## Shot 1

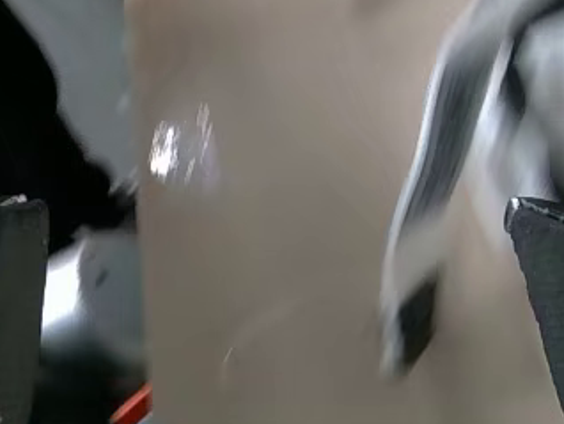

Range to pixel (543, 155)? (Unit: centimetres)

Somewhere near 18.0 cm.

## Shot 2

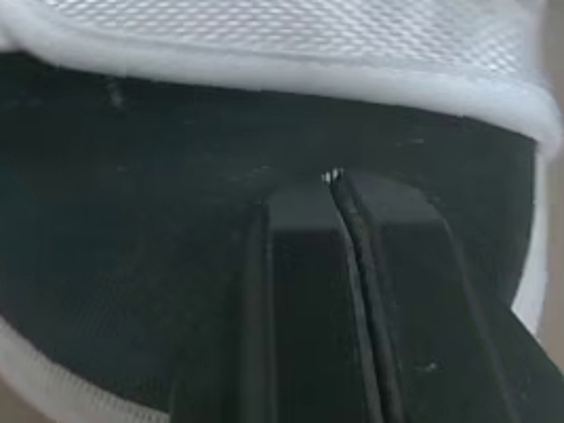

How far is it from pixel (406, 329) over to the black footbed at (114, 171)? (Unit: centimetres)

4.8 cm

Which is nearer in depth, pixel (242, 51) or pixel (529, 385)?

Pixel (529, 385) is the nearer one.

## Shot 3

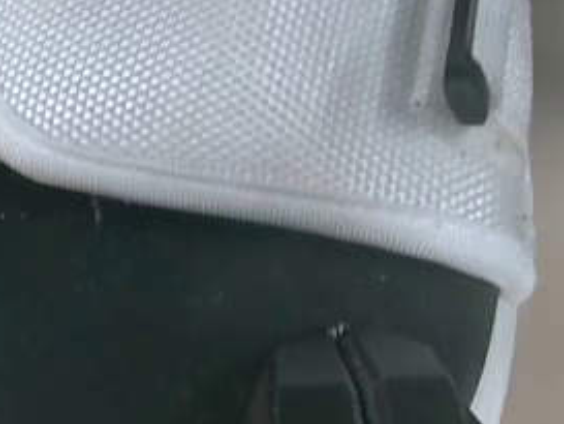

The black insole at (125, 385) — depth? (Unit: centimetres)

9.4 cm.

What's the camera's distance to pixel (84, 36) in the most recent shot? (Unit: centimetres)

That's 10.9 cm.

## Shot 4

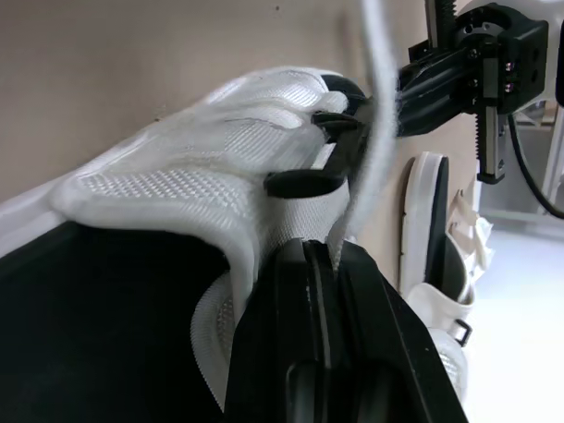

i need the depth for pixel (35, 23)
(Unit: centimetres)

Pixel (35, 23) sits about 7.8 cm away.

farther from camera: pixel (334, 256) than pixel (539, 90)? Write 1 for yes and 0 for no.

0

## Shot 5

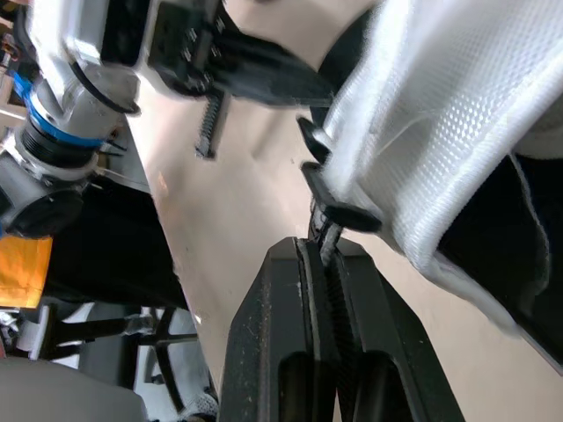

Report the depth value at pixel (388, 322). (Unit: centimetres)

The camera is 6.2 cm from pixel (388, 322).

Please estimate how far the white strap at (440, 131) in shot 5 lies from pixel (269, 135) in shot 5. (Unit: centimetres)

17.5 cm

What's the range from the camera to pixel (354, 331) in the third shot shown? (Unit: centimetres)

Looks like 9.1 cm.

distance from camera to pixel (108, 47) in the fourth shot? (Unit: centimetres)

Pixel (108, 47) in the fourth shot sits about 9.3 cm away.

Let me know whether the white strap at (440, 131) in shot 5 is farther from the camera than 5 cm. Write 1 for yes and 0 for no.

1

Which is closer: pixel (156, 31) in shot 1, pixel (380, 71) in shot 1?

Pixel (380, 71) in shot 1, by the look of it.

